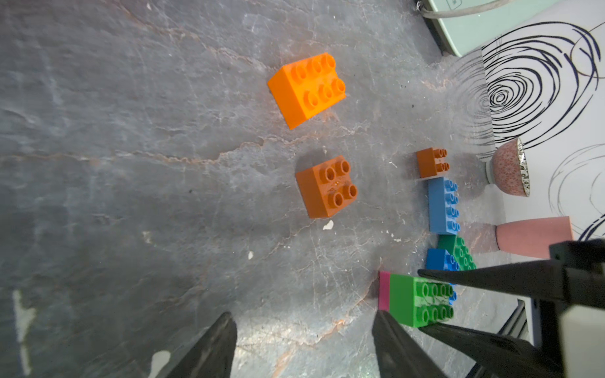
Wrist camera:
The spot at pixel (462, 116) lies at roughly 429 millimetres from the camera.
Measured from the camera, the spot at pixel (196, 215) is 108 millimetres away.
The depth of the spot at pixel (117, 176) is 91 millimetres.
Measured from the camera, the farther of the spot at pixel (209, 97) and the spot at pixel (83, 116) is the spot at pixel (209, 97).
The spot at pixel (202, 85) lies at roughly 119 millimetres from the camera.
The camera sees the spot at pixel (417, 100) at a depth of 298 millimetres.
